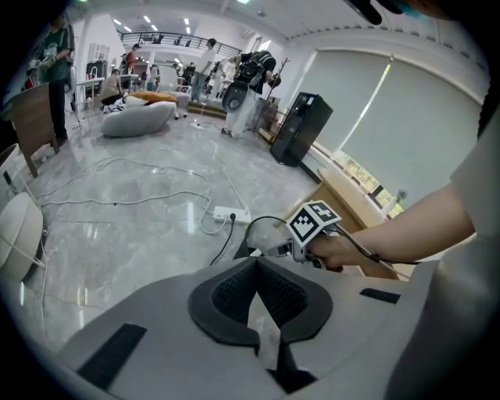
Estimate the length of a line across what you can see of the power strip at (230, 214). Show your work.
Physical span ~ 21.8 cm
Opposite edges: (213, 213), (250, 216)
Span in the image = sqrt((250 - 213)**2 + (216 - 213)**2) = 37 px
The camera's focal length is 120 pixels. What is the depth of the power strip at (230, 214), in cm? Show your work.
Depth = focal length * physical span / span in the image = 120 * 21.8 / 37 = 70.7 cm
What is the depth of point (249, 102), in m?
1.419
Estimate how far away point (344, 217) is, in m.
0.424
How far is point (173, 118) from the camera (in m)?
1.558
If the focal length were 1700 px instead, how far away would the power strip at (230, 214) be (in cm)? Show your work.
Depth = focal length * physical span / span in the image = 1700 * 21.8 / 37 = 1001.6 cm
